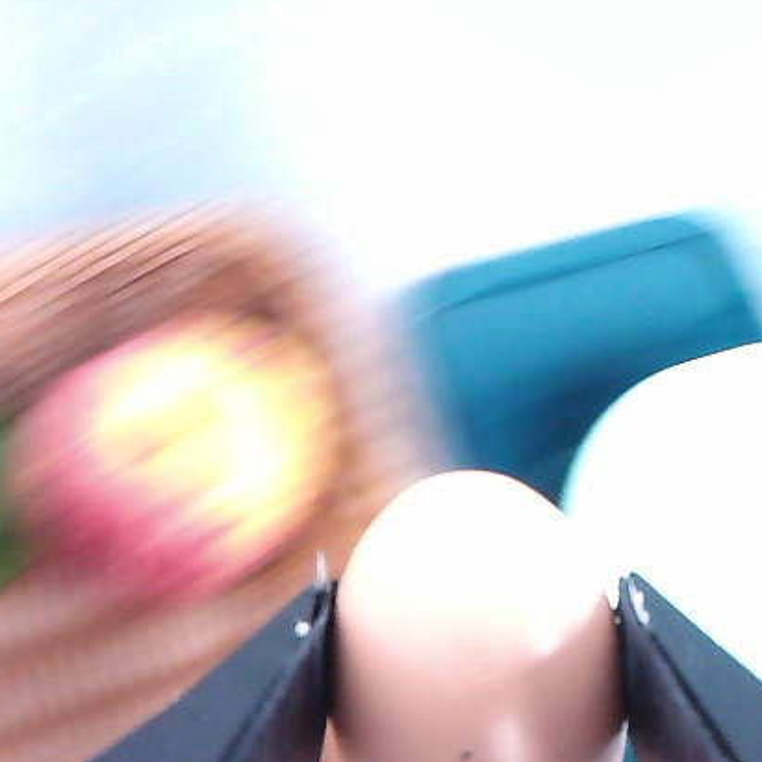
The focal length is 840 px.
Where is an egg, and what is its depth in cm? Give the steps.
Location: (477, 659)
Edge pixels: (336, 659), (618, 659)
Size in the image = 618 - 336 = 282 px
Real size ≈ 3.8 cm
Depth = focal length × real size / size in the image = 840 × 3.8 / 282 = 11.3 cm
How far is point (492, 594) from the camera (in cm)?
10.9
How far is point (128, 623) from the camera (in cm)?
26.5
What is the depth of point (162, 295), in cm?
26.0
